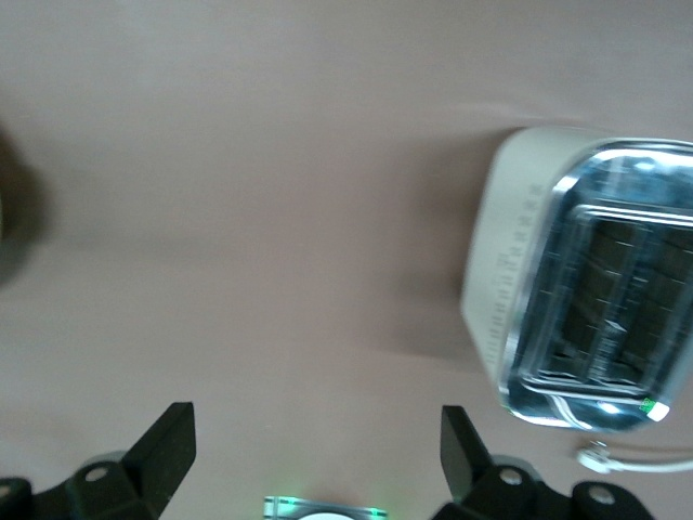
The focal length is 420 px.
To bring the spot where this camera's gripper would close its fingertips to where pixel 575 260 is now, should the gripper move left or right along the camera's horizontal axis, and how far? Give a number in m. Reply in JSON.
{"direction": "right", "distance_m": 0.180}

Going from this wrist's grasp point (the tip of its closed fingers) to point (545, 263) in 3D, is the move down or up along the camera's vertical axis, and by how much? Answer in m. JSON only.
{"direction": "up", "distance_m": 0.058}

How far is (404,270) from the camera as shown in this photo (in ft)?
1.681

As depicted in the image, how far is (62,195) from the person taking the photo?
1.625 ft

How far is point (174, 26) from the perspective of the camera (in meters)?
0.425

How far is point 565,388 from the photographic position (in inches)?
13.94

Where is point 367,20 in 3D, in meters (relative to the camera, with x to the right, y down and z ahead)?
(0.018, -0.242, 0.416)

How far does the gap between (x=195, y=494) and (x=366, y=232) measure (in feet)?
1.708

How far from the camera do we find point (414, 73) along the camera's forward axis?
432 millimetres

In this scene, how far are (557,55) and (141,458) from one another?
1.590 ft

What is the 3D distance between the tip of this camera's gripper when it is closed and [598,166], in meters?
0.252

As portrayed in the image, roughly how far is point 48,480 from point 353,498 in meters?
0.494

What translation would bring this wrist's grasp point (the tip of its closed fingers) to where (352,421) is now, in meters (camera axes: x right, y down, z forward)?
(0.015, 0.171, 0.438)

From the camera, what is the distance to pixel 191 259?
1.704 feet

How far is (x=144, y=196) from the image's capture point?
0.492 m

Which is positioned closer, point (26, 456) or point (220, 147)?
point (220, 147)

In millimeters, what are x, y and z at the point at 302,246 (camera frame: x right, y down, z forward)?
(-56, -19, 506)

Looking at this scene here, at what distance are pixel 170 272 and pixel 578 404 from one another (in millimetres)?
468

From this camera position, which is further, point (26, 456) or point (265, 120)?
point (26, 456)

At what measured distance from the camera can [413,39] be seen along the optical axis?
42.1 centimetres

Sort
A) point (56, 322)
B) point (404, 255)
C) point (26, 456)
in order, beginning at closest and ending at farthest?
point (404, 255), point (56, 322), point (26, 456)

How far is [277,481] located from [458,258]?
45.0 cm

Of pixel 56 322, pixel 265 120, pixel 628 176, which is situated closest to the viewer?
pixel 628 176

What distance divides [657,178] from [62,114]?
22.44 inches

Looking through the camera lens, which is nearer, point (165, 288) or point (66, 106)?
point (66, 106)

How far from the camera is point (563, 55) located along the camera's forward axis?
0.420 meters

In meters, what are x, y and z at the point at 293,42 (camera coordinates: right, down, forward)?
(-0.057, -0.224, 0.426)
